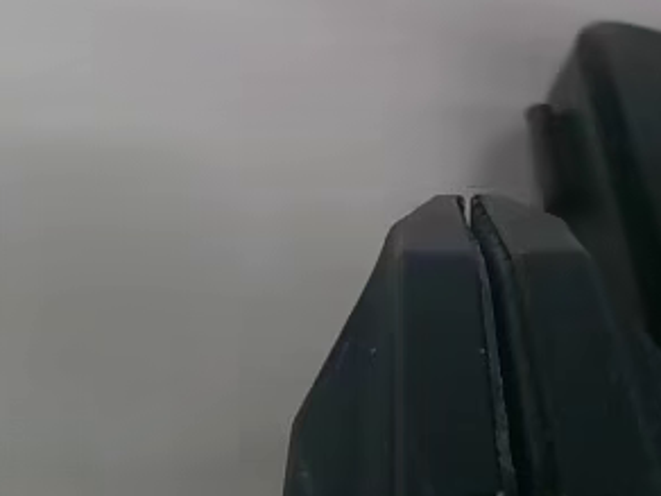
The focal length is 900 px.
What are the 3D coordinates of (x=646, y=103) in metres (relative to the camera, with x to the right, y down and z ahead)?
(0.057, -0.026, 0.158)

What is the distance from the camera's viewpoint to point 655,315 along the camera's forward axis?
0.421 feet

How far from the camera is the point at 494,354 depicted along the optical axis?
65 millimetres

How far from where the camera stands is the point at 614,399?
0.06 m

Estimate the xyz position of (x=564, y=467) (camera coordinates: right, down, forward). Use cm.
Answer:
(1.5, 1.4, 5.8)

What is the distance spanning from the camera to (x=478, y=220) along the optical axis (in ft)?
0.26

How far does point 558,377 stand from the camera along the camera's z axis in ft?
0.20

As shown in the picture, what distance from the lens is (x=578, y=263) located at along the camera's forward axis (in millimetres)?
72

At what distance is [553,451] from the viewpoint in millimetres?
58

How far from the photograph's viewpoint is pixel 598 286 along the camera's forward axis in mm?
70

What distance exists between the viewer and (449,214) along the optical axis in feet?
0.27
